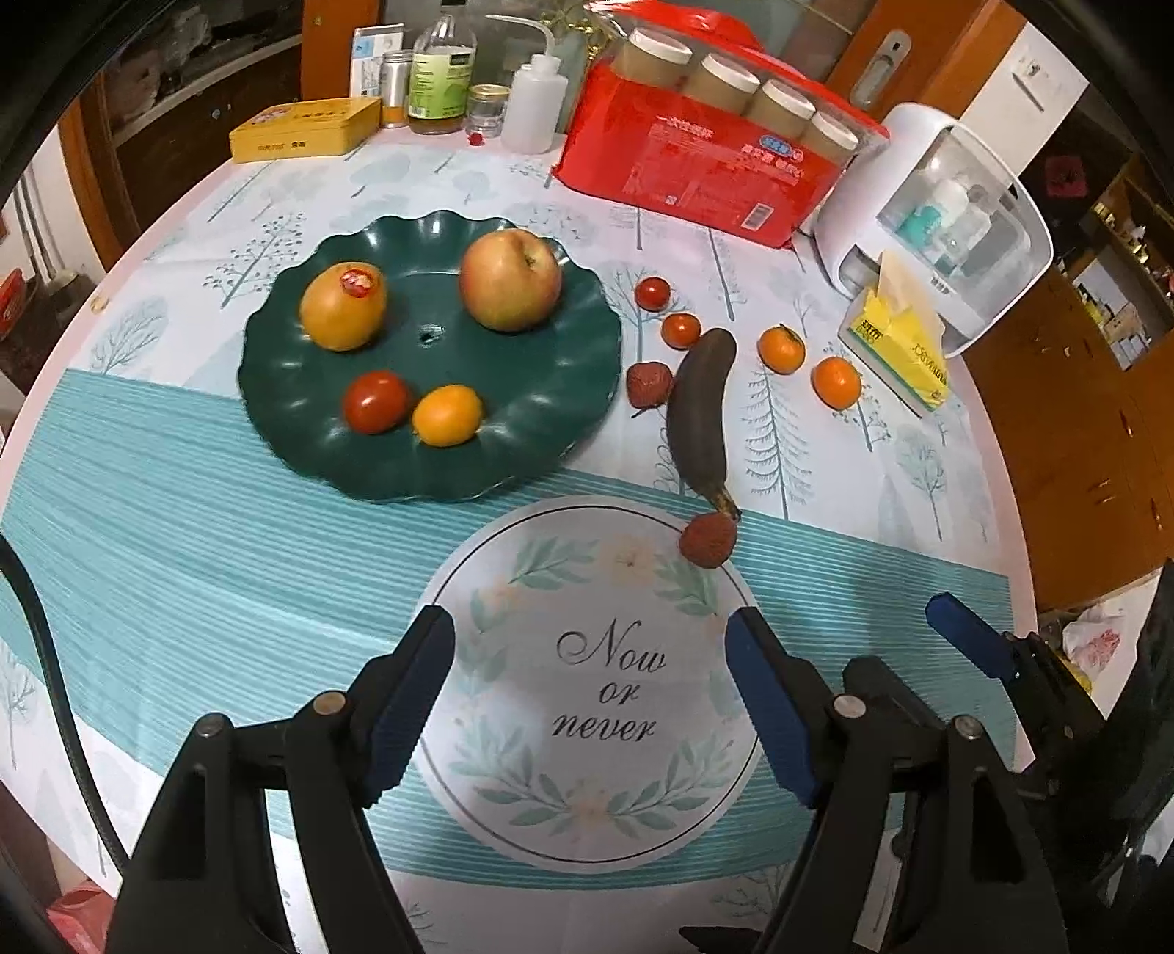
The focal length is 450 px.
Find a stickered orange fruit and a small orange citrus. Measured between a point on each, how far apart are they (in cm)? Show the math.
Stickered orange fruit: pixel (344, 307), depth ≈ 20.8 cm
Small orange citrus: pixel (447, 416), depth ≈ 21.5 cm
Gap in the image plane ≈ 9.1 cm
Depth gap = 21.5 - 20.8 = 0.7 cm
Distance = √(gap in the image plane² + depth gap²) = √(9.1² + 0.7²) = 9.1 cm
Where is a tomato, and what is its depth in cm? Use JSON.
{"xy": [376, 400], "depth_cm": 20.8}
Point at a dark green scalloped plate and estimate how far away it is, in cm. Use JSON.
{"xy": [557, 410], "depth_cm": 25.3}
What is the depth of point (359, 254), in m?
0.262
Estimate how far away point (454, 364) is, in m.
0.256
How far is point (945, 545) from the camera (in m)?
0.327
